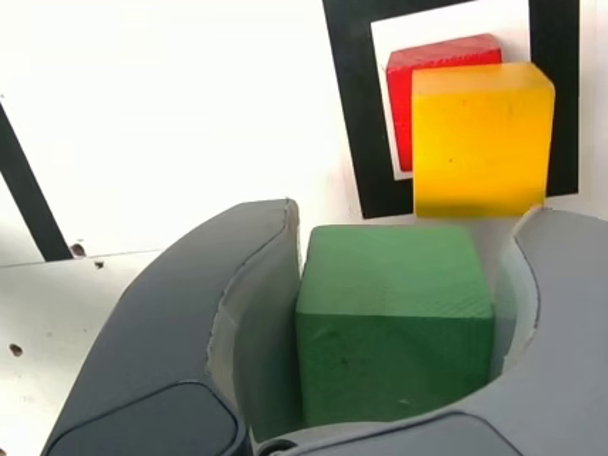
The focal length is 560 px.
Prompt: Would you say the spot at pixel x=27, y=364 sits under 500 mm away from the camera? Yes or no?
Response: Yes

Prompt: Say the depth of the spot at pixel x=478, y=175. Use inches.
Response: ~6.6 in

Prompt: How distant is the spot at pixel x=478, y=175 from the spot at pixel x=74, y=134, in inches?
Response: ~8.0 in

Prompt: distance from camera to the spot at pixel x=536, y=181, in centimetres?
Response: ~16.5 cm

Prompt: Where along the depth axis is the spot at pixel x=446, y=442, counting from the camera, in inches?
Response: ~2.3 in

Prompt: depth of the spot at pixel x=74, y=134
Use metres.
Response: ~0.280 m

